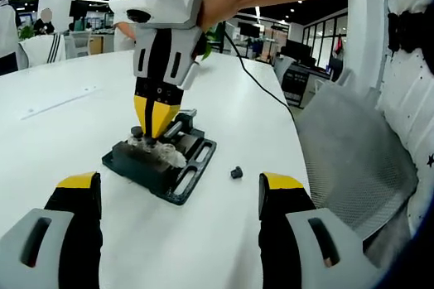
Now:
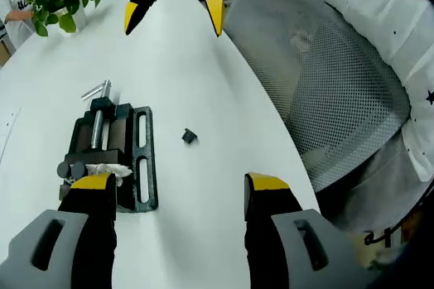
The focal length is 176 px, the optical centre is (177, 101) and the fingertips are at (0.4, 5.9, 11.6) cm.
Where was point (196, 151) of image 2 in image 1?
[237, 186]
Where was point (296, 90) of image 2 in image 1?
[334, 187]
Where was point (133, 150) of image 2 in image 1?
[190, 159]
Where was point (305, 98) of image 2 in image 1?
[339, 191]
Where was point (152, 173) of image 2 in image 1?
[195, 180]
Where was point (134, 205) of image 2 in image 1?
[166, 191]
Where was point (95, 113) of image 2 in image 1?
[177, 122]
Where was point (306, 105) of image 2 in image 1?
[338, 197]
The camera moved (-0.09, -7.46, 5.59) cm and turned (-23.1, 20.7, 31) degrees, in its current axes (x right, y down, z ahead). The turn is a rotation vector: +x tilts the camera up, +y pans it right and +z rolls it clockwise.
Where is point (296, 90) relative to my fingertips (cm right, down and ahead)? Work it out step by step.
Match in image 1: (334, 187)
Lens distortion: too large to triangulate
Depth ≈ 22.7 cm
Right of the camera ≈ 18.4 cm
Down from the camera ≈ -1.6 cm
From the fingertips = (right, down, depth) − fingertips = (18.4, -1.6, 22.7) − (0.4, 5.9, 11.6) = (18.0, -7.5, 11.1) cm
If I closed now, would that point be between the fingertips? no
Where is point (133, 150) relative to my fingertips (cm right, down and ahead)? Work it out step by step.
Match in image 1: (190, 159)
Lens distortion: small
With the camera's turn undone = (190, 159) rotated by (23.1, -20.7, -31) degrees = (137, 92)
Shift in y = 92 − 150 = -58 px
Pixels from centre = 92 − 101 = -9 px
Depth = (focal length × move down − pixels from centre × move ahead) / shift = (176 × (-7.46) − (-9) × 5.59) / (-58) = (-1312.96 − (-50.31)) / (-58) = -1262.65 / (-58) = 21.8 cm
Right of the camera ≈ -5.7 cm
Down from the camera ≈ 6.4 cm
From the fingertips = (right, down, depth) − fingertips = (-5.7, 6.4, 21.8) − (0.4, 5.9, 11.6) = (-6.1, 0.5, 10.2) cm
If I closed now, would that point be between the fingertips? no
